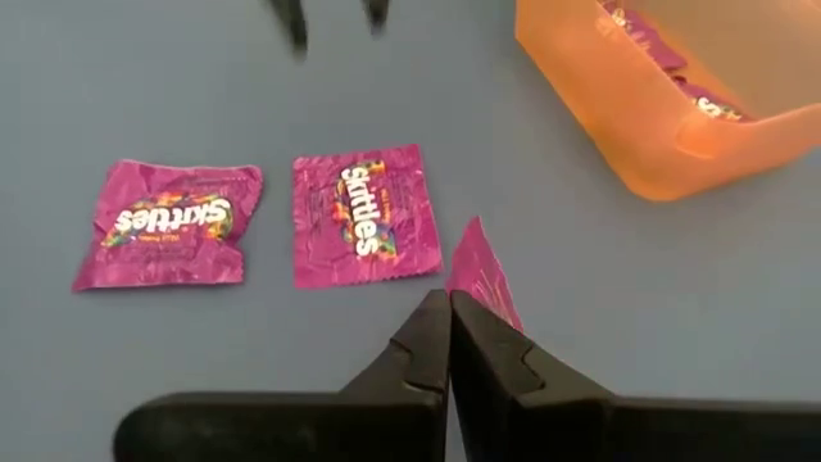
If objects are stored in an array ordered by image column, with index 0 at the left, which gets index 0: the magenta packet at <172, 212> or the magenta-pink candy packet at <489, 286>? the magenta packet
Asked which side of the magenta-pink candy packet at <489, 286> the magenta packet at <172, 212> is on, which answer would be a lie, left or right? right
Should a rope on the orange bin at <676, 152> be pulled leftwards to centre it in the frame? yes
